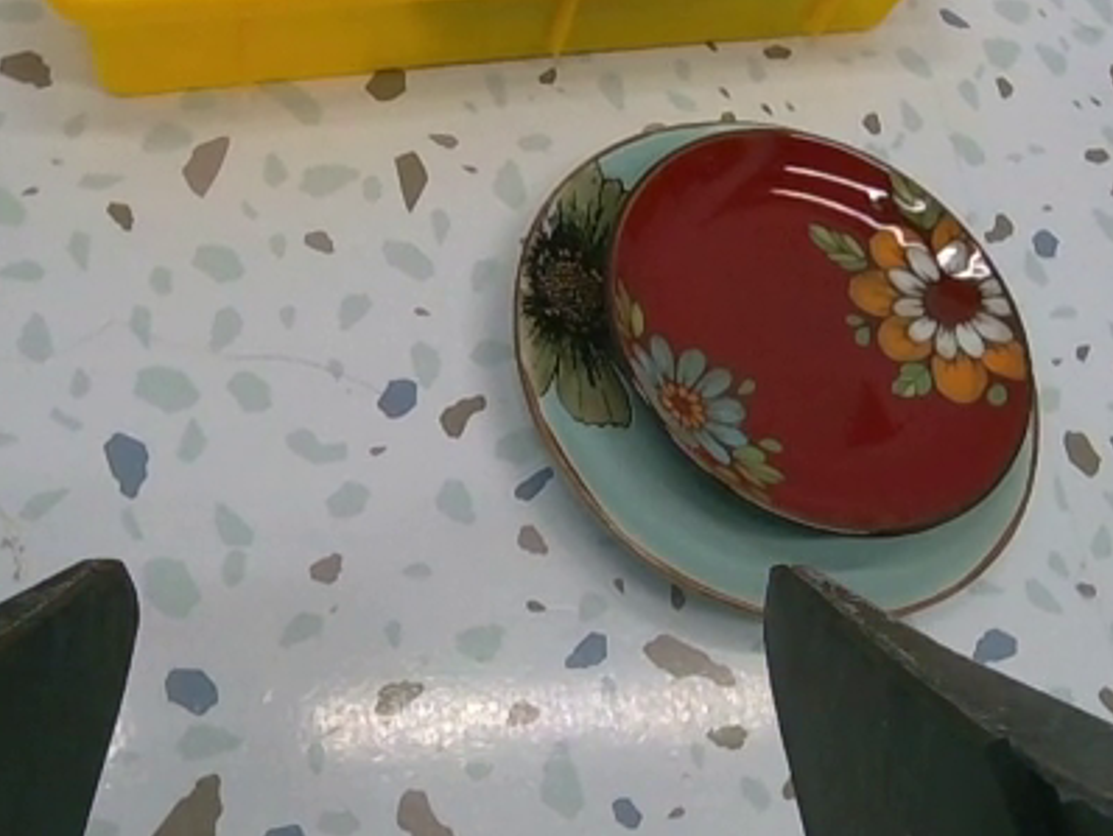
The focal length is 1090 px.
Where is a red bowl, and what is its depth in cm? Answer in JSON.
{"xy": [820, 336], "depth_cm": 38.3}
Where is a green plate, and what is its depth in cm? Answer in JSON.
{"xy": [703, 538], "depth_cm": 34.7}
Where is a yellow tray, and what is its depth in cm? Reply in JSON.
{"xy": [174, 9], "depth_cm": 34.5}
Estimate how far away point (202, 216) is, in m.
0.379
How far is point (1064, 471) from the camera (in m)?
0.416
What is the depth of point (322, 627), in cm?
32.8
